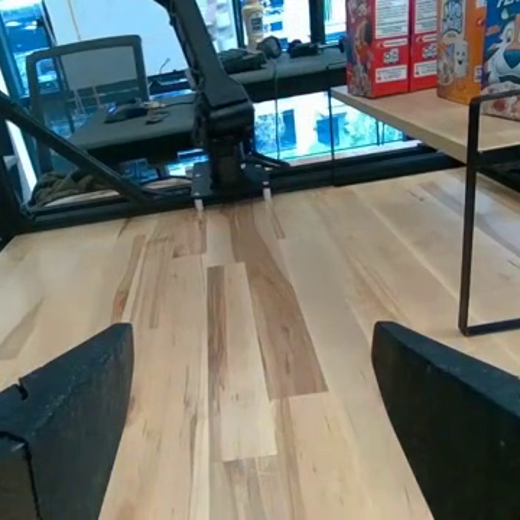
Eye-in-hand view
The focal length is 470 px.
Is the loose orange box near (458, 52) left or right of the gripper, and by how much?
About 213mm right.
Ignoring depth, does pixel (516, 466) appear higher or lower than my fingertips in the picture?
Pixel (516, 466) is lower in the picture.
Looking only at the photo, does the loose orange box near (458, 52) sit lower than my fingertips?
No.
